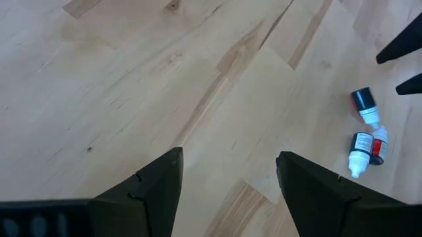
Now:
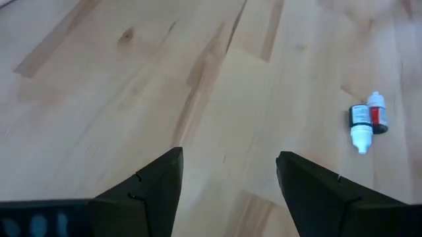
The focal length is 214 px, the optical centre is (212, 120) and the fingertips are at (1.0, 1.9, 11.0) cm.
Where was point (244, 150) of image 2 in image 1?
[252, 144]
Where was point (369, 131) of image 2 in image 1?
[366, 160]
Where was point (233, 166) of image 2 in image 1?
[238, 156]
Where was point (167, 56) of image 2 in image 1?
[205, 36]
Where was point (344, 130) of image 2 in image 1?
[344, 153]
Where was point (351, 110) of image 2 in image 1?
[356, 136]
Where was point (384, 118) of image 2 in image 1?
[383, 152]
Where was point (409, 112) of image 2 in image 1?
[405, 154]
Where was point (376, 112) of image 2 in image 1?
[378, 145]
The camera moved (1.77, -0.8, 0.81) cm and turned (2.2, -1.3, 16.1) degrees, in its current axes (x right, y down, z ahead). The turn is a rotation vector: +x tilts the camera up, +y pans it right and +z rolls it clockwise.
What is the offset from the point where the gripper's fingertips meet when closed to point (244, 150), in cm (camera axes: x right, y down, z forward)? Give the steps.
In image 1: (252, 144)
Lens distortion: small
Corrected for the turn = (252, 144) rotated by (-2.2, 1.3, -16.1) degrees = (263, 140)
Disparity in x = 263 − 244 = 19 px
Pixels from centre = 263 − 212 = 51 px
Depth = (focal length × move right − pixels from centre × move ahead) ÷ disparity = (214 × 1.77 − 51 × 0.81) ÷ 19 = (378.78 − 41.31) ÷ 19 = 337.47 ÷ 19 = 17.8 cm
Right of the camera = (x − centre x) × depth ÷ focal length = (244 − 212) × 17.8 ÷ 214 = 2.7 cm
Down from the camera = (y − centre y) × depth ÷ focal length = (150 − 120) × 17.8 ÷ 214 = 2.5 cm
From the fingertips = (right, down, depth) − fingertips = (2.7, 2.5, 17.8) − (1.0, 1.9, 11.0) = (1.7, 0.6, 6.8) cm
Would closing now pinch that exact spot? no
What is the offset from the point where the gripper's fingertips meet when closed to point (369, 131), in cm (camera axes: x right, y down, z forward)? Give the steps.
In image 1: (366, 160)
Lens distortion: small, but the shift is too small to rely on once the turn is undone
Depth by eye ≈ 19.9 cm
Right of the camera ≈ 14.8 cm
Down from the camera ≈ 1.1 cm
From the fingertips = (right, down, depth) − fingertips = (14.8, 1.1, 19.9) − (1.0, 1.9, 11.0) = (13.8, -0.8, 8.9) cm
Would closing now pinch that exact spot? no
